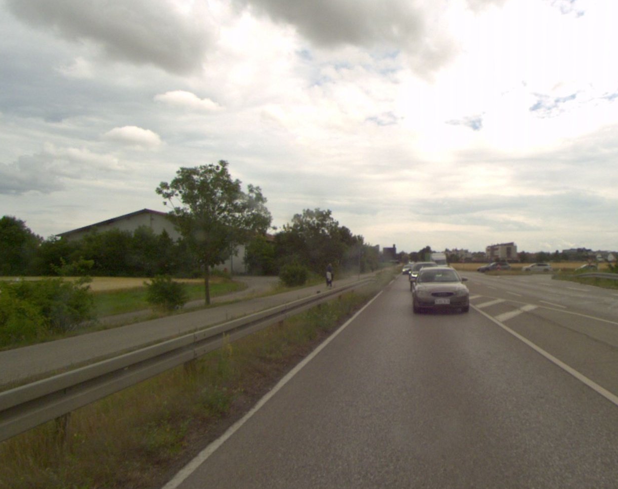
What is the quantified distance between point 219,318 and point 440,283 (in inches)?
309

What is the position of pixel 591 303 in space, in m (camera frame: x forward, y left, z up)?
(14.98, -10.46, -2.14)

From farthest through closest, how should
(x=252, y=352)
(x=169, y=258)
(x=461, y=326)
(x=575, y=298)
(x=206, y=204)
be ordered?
1. (x=169, y=258)
2. (x=206, y=204)
3. (x=575, y=298)
4. (x=461, y=326)
5. (x=252, y=352)

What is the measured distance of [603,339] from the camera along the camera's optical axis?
813 cm

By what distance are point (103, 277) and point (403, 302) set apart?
44243mm

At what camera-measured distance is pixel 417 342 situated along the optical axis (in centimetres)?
917

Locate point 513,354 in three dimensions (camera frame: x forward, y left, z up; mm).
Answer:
(7408, -3632, -1933)

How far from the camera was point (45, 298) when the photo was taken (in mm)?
14309

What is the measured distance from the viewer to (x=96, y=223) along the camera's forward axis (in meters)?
78.4

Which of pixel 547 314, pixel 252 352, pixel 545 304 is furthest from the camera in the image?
pixel 545 304

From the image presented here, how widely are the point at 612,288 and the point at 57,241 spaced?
209 ft

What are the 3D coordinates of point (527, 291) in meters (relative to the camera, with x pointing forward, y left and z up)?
(22.52, -11.79, -2.47)

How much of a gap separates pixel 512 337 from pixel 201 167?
17.9m

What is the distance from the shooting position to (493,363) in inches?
270

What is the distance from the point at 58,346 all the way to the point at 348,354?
723 cm

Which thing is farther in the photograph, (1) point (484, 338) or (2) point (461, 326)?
(2) point (461, 326)

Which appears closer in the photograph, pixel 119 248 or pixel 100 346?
pixel 100 346

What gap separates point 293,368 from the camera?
295 inches

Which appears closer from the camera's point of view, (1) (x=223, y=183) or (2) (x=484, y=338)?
(2) (x=484, y=338)

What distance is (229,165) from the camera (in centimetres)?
2271

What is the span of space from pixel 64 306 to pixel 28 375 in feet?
19.0

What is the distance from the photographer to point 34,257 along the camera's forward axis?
6601 centimetres

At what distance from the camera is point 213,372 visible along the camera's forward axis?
6891mm
